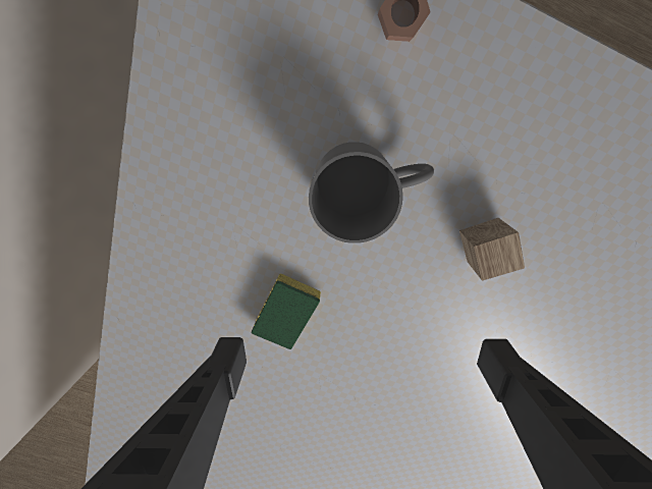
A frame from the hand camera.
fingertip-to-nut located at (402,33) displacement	Right: 5.2 cm / up: 13.6 cm / forward: 24.8 cm.
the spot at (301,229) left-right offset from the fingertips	Left: 4.9 cm.
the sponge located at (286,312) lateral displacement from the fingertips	Left: 6.9 cm.
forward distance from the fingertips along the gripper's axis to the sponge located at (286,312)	24.5 cm.
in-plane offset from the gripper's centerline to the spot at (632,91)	Right: 28.4 cm / up: 9.0 cm.
